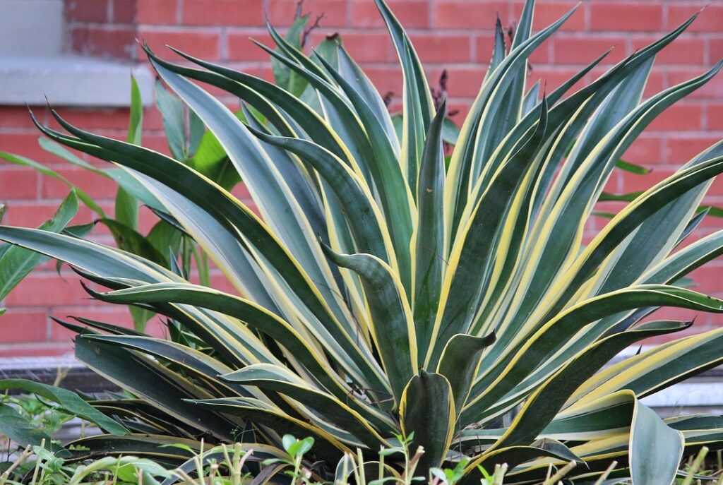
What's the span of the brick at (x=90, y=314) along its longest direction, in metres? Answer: 0.19 metres
